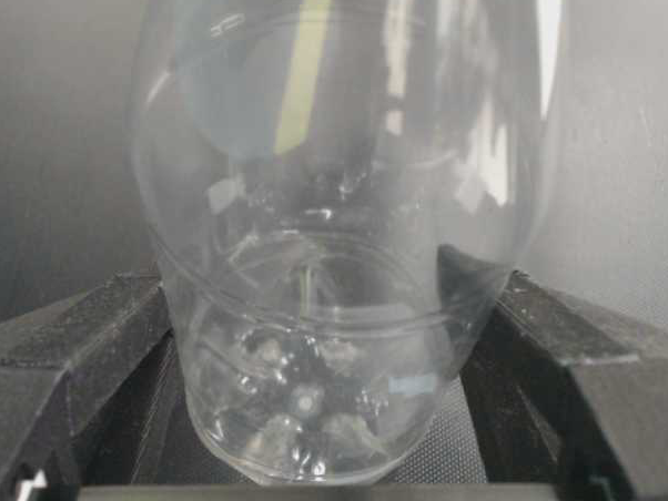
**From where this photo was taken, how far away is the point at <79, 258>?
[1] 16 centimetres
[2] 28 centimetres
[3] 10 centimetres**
1

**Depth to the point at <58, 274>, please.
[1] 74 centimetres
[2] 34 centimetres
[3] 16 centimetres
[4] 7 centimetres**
3

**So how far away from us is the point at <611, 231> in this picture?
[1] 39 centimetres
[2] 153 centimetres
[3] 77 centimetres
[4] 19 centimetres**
4

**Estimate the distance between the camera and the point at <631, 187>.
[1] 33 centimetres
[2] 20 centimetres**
2

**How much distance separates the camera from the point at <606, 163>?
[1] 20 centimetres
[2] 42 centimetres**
1

